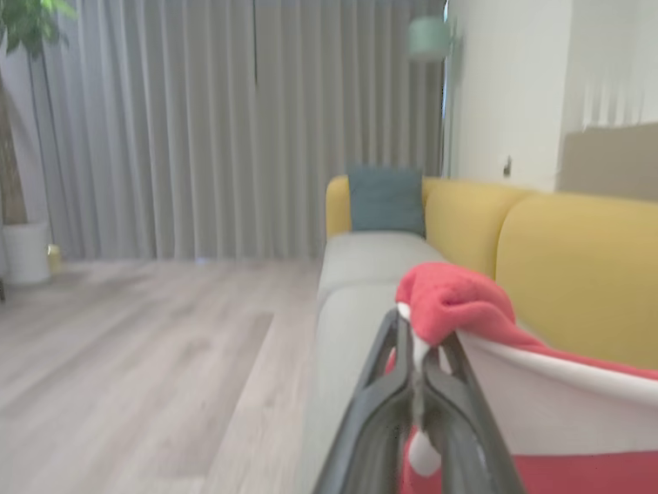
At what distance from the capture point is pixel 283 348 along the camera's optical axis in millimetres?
1837

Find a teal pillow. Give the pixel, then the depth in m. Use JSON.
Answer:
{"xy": [386, 199], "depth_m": 2.597}

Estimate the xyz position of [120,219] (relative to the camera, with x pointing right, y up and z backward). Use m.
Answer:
(-1.571, 0.203, -3.627)

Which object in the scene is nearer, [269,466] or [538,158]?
[269,466]

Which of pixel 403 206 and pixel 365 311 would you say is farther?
pixel 403 206

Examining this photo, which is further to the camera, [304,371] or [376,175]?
[376,175]

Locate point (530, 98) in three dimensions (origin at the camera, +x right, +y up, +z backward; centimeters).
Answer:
(90.1, 67.5, -183.6)

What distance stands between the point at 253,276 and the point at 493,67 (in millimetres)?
1997

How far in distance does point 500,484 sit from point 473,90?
2.96 meters

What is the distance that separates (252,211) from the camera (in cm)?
360.3

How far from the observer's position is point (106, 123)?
3517mm

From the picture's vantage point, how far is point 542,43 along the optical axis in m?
1.73

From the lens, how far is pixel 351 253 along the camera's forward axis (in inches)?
78.10

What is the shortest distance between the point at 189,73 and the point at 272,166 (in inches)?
34.11

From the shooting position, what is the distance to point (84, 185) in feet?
11.79

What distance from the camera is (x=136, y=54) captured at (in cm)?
343.7

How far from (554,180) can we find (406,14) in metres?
2.35

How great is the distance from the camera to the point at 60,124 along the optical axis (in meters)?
3.53
